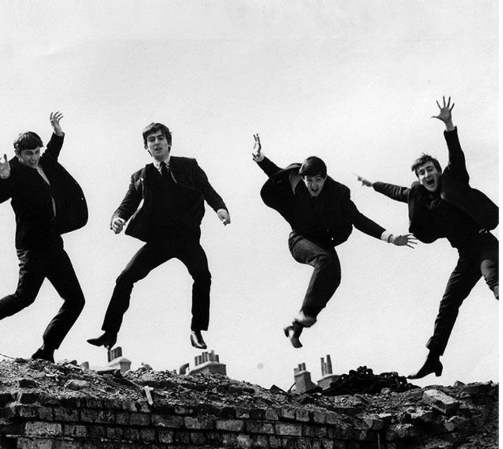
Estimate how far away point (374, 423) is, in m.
12.703
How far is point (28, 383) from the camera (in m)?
10.953
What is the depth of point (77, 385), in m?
11.273
